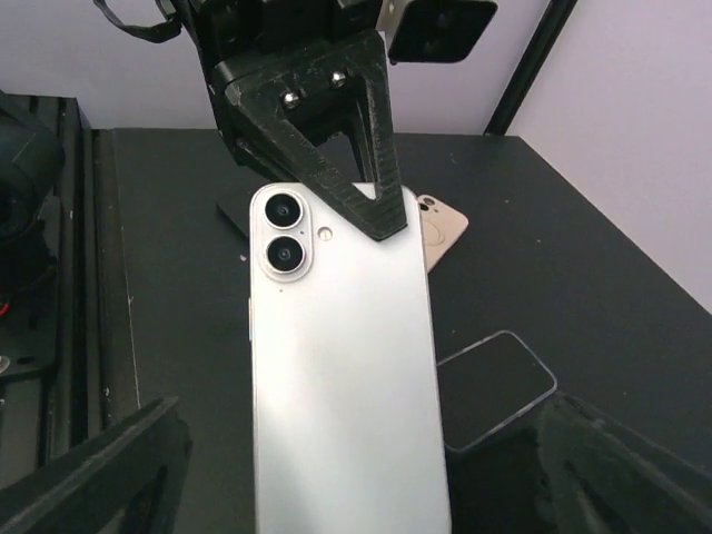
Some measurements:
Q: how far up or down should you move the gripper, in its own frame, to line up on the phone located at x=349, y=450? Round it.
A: down 0.06 metres
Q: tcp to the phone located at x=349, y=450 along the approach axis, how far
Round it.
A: 0.04 metres
